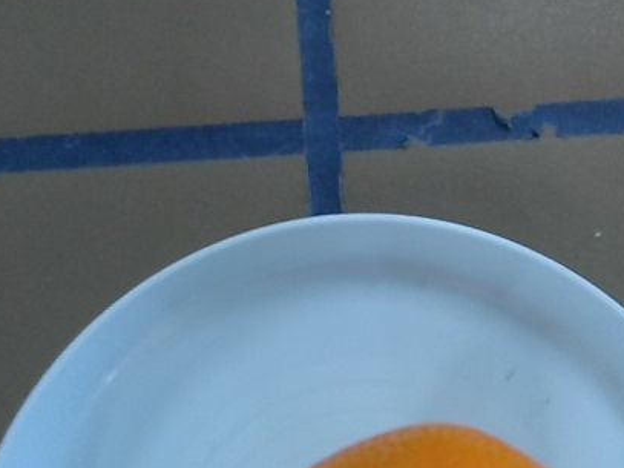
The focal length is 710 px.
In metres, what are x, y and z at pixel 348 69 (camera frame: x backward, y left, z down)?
(-0.195, -0.010, -0.045)

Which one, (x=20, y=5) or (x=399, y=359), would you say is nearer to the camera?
(x=399, y=359)

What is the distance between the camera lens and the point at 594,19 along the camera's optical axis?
0.622 feet

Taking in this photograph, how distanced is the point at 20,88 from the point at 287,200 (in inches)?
3.17

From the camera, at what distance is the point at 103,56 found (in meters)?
0.202

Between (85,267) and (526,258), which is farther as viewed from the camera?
(85,267)

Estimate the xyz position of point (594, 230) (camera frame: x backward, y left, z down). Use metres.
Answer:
(-0.185, -0.076, -0.001)

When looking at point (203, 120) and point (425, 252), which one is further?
point (203, 120)

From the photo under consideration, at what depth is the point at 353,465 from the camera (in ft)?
0.525

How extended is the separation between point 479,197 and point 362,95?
42 mm

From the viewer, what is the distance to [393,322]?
184mm

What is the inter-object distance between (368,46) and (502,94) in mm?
39

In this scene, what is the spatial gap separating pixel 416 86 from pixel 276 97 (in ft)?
0.126

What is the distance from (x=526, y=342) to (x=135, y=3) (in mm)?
141

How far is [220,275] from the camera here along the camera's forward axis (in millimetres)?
178

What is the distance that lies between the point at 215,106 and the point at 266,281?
0.052m

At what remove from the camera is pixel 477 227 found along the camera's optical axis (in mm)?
188

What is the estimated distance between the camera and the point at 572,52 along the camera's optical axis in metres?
0.189

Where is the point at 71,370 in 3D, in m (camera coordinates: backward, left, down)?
(-0.177, 0.058, 0.033)

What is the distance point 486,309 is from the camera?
18.0cm

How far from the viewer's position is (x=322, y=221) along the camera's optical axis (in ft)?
0.570
